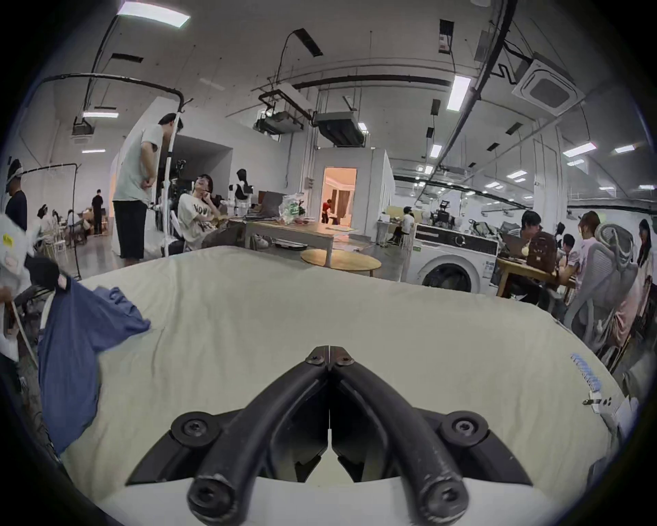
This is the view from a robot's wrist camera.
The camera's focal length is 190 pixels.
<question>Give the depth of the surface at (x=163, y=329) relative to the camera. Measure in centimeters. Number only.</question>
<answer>31.5</answer>
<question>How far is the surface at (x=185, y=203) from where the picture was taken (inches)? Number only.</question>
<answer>56.9</answer>
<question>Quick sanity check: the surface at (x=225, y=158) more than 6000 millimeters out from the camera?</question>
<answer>no</answer>
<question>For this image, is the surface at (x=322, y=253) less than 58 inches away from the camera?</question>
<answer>no</answer>
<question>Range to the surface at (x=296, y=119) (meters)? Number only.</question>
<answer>4.679</answer>
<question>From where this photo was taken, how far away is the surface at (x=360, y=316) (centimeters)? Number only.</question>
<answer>52.7</answer>
